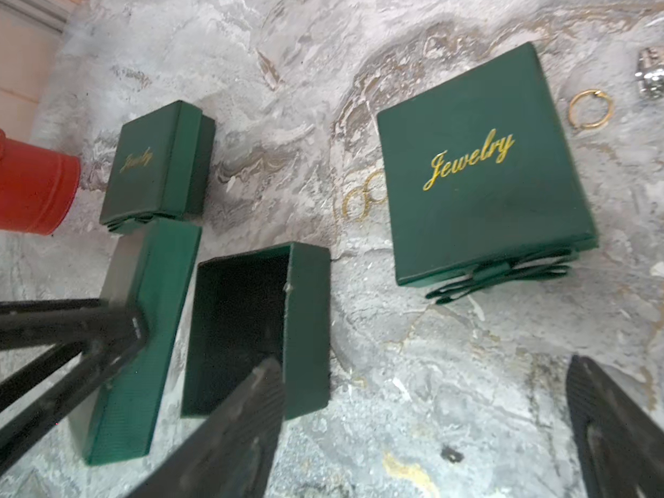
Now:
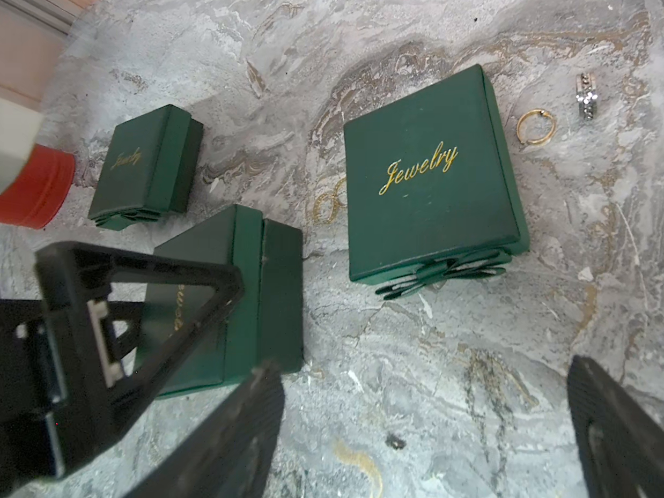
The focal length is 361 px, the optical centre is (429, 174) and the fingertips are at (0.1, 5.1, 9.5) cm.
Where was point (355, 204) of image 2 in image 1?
[397, 201]
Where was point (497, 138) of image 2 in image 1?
[556, 123]
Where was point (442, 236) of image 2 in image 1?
[502, 234]
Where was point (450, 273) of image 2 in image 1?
[512, 274]
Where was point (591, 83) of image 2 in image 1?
[661, 58]
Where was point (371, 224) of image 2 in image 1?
[418, 222]
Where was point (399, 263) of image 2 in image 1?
[453, 265]
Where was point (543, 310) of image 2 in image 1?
[612, 310]
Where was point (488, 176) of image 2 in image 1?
[551, 166]
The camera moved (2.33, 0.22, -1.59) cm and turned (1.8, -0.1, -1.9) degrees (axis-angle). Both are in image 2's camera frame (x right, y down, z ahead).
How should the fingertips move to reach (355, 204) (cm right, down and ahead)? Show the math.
In image 1: (397, 201)
Lens distortion: small
Corrected for the turn = (397, 201) rotated by (-1.8, 0.1, 1.9) degrees = (396, 211)
Disparity in x = 396 - 355 = 41 px
Pixels from centre = 396 - 429 = -33 px
Depth = (focal length · move right - pixels from centre · move ahead) / disparity = (361 · 2.33 - (-33) · (-1.59)) / 41 = (841.13 - 52.47) / 41 = 788.66 / 41 = 19.2 cm
Right of the camera = (x - centre x) · depth / focal length = (355 - 429) · 19.2 / 361 = -3.9 cm
Down from the camera = (y - centre y) · depth / focal length = (204 - 174) · 19.2 / 361 = 1.6 cm
From the fingertips = (right, down, depth) - fingertips = (-3.9, 1.6, 19.2) - (0.1, 5.1, 9.5) = (-4.0, -3.5, 9.7) cm
Between the fingers? no
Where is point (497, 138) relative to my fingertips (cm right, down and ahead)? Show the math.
In image 1: (556, 123)
Lens distortion: small
Corrected for the turn = (556, 123) rotated by (-1.8, 0.1, 1.9) degrees = (558, 139)
Disparity in x = 558 - 497 = 61 px
Pixels from centre = 558 - 429 = 129 px
Depth = (focal length · move right - pixels from centre · move ahead) / disparity = (361 · 2.33 - 129 · (-1.59)) / 61 = (841.13 - (-205.11)) / 61 = 1046.24 / 61 = 17.2 cm
Right of the camera = (x - centre x) · depth / focal length = (497 - 429) · 17.2 / 361 = 3.2 cm
Down from the camera = (y - centre y) · depth / focal length = (138 - 174) · 17.2 / 361 = -1.7 cm
From the fingertips = (right, down, depth) - fingertips = (3.2, -1.7, 17.2) - (0.1, 5.1, 9.5) = (3.1, -6.8, 7.7) cm
Between the fingers? no
